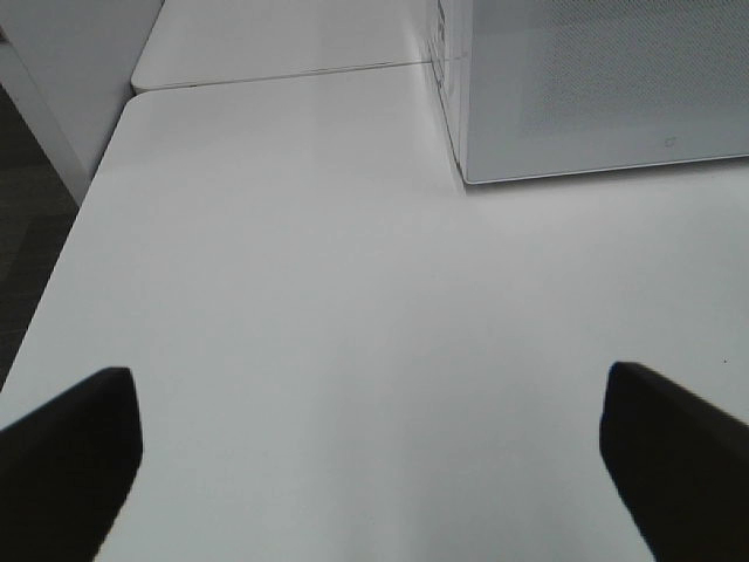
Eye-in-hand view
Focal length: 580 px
* **distance, fingertips to the microwave @ (555, 87):** 392mm.
